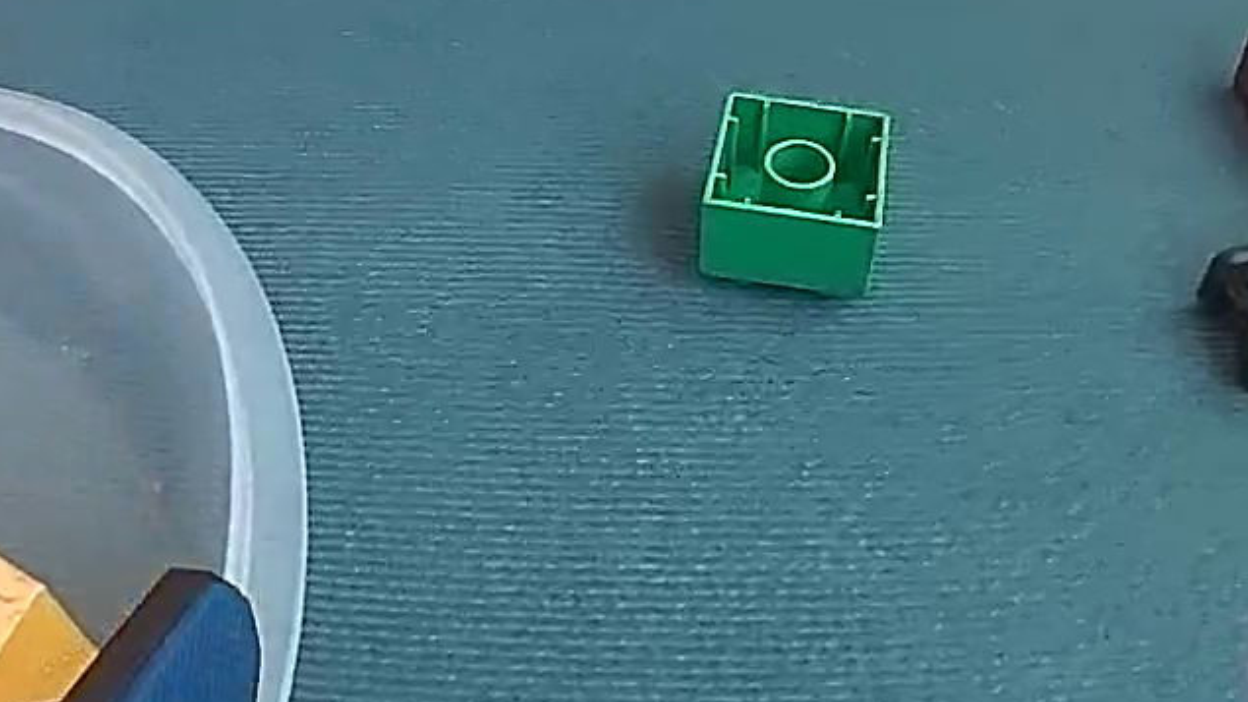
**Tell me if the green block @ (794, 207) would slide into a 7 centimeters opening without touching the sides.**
Yes

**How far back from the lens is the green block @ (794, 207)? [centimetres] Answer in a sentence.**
Looking through the camera, the green block @ (794, 207) is about 21.8 centimeters away.

